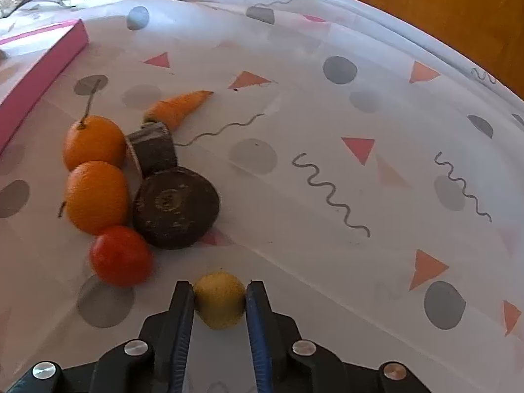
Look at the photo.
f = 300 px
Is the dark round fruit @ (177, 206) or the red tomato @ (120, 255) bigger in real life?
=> dark round fruit
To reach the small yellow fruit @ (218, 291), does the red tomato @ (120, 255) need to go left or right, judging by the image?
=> right
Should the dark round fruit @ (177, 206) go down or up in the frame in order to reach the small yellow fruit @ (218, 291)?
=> down
